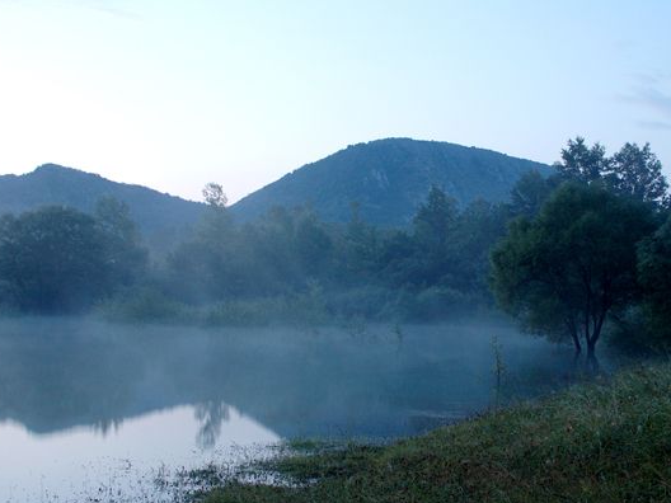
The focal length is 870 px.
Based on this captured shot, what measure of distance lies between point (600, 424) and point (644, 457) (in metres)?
1.37

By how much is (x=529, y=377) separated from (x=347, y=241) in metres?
44.0

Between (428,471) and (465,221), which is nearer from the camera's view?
(428,471)

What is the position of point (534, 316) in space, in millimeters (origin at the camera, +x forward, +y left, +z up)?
(35466, -8143, -2679)

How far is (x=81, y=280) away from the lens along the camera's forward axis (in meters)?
64.0

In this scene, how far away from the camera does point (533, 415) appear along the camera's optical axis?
12728mm

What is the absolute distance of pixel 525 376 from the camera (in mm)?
27715

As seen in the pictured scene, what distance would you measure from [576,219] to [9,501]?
26.2 meters

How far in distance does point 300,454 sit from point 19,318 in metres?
51.7

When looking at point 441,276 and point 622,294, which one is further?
point 441,276

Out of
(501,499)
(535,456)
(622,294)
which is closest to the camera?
(501,499)

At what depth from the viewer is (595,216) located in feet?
108

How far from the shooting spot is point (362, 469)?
11473 millimetres

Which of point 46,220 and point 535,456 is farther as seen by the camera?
point 46,220

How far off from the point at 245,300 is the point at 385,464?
177 ft

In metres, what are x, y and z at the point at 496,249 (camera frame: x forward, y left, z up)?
(35.67, -6.62, 0.08)

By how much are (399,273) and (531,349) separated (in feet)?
75.7

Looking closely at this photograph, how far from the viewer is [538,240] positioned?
33585 mm

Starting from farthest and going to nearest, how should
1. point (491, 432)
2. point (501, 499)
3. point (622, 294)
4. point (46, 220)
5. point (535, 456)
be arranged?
point (46, 220) → point (622, 294) → point (491, 432) → point (535, 456) → point (501, 499)

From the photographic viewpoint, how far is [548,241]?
33.5 meters

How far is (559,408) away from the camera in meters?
12.3

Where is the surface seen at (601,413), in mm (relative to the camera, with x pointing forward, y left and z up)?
(9522, -2929, -1782)

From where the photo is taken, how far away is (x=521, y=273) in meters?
34.1
